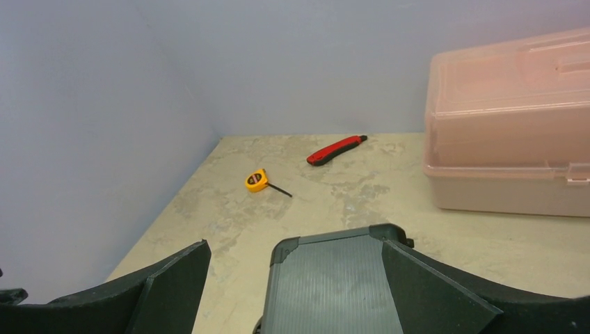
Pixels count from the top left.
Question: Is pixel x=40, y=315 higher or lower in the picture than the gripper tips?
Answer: lower

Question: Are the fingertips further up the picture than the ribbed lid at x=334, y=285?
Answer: yes

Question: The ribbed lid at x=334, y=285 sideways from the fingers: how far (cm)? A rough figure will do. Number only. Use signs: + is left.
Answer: -5

